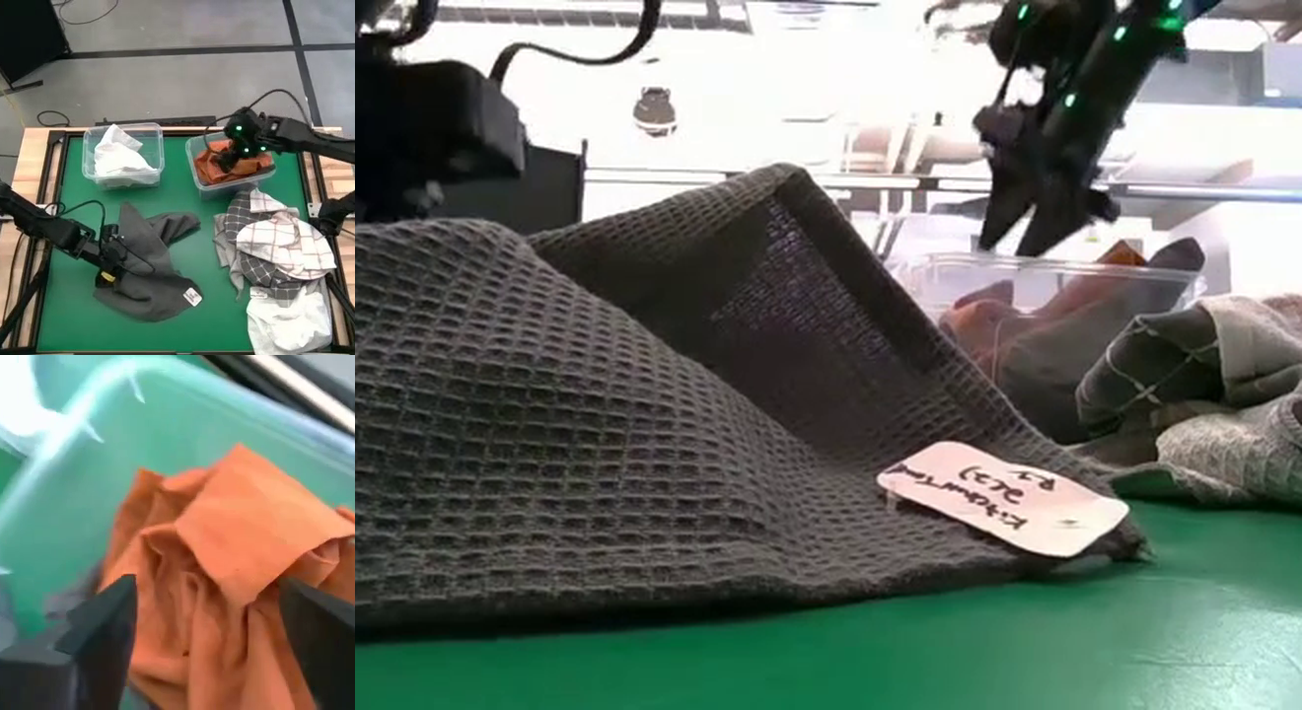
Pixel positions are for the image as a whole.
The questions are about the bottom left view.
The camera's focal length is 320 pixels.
Please report the distance between the fingertips and the orange towel @ 255,566. Use millimeters.
29mm
